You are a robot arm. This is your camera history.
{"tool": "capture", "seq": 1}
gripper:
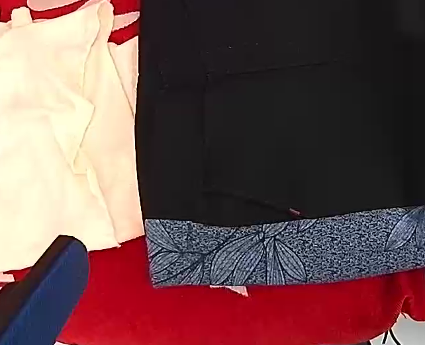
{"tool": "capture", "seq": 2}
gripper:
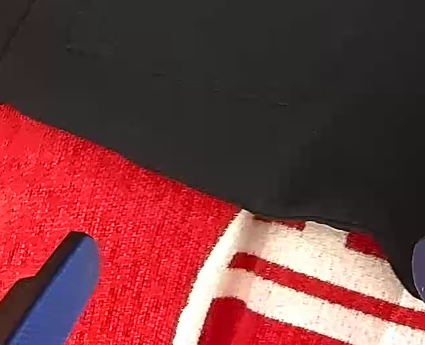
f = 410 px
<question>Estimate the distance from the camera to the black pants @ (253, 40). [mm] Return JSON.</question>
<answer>{"result_mm": 163}</answer>
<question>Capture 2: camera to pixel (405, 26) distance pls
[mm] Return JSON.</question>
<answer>{"result_mm": 164}</answer>
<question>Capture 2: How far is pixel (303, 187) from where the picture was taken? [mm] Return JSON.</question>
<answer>{"result_mm": 163}</answer>
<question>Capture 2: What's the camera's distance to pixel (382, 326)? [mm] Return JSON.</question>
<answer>{"result_mm": 162}</answer>
